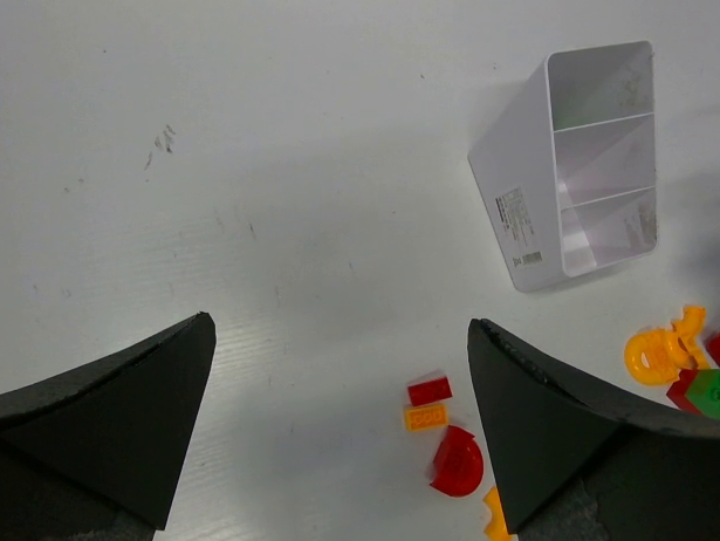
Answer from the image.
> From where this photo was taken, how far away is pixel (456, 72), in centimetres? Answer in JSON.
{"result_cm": 45}
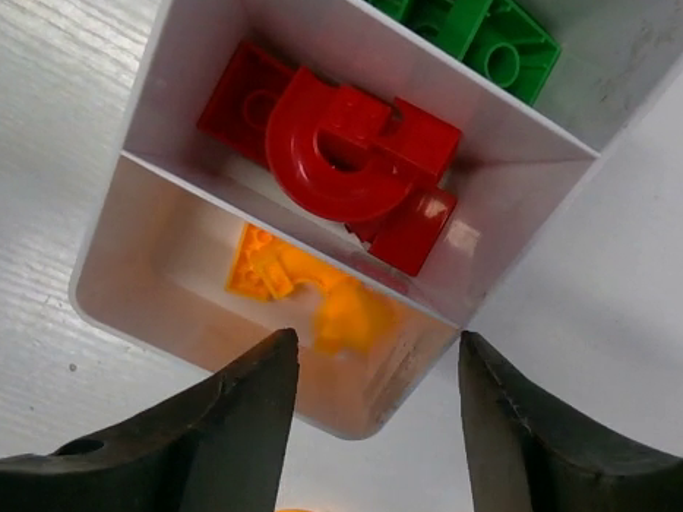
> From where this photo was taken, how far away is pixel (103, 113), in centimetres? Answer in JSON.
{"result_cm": 22}
